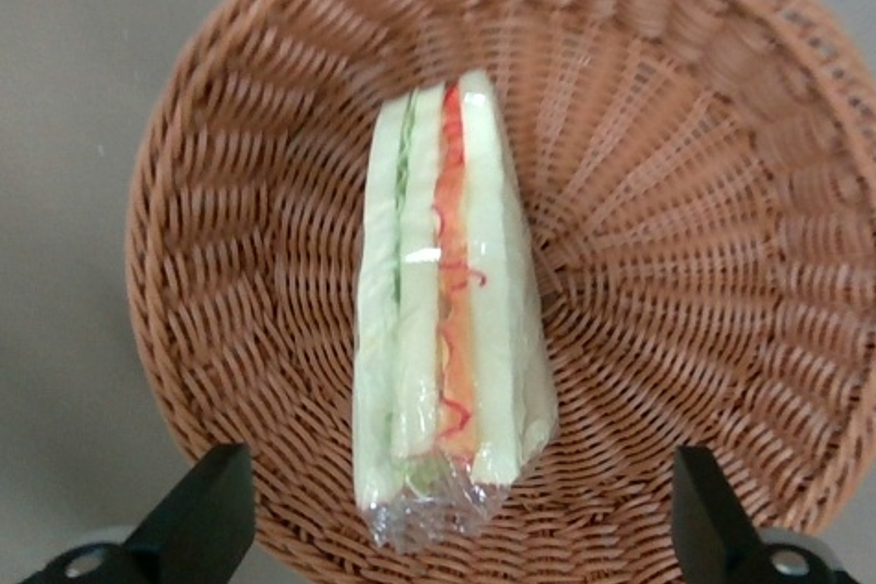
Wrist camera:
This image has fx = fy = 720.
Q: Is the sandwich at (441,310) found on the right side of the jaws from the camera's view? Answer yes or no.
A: No
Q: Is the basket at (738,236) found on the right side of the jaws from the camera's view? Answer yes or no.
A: Yes
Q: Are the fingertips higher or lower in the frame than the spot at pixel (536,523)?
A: Higher.
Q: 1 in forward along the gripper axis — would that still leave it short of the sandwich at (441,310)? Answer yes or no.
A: Yes
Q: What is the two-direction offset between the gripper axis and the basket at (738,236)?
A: Right by 10.2 cm / up by 2.6 cm.
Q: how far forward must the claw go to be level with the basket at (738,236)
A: 13.5 cm.
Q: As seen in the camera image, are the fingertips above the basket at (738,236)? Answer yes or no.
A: No.
